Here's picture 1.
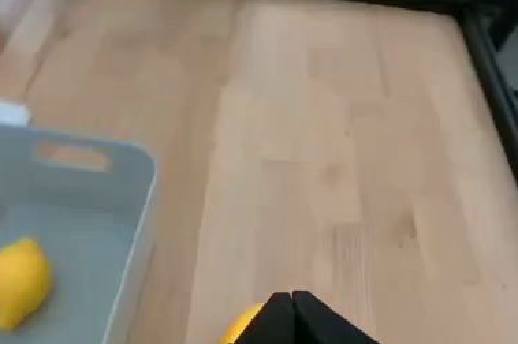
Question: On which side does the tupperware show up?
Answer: left

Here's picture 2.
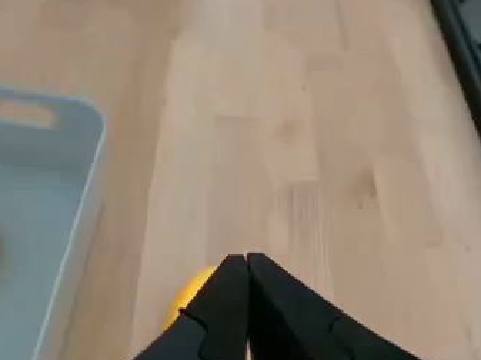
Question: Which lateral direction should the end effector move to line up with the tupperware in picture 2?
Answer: left

